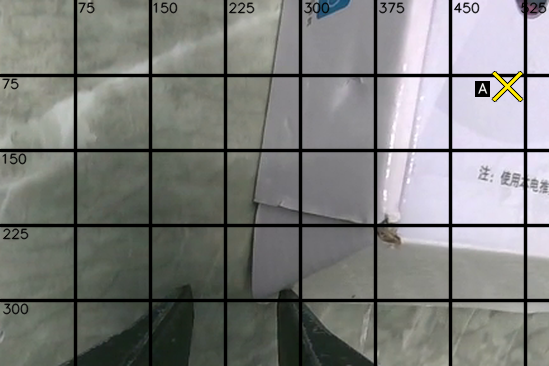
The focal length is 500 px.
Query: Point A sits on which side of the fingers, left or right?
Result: right
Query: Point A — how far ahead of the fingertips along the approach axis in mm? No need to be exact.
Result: Approx. 26 mm.
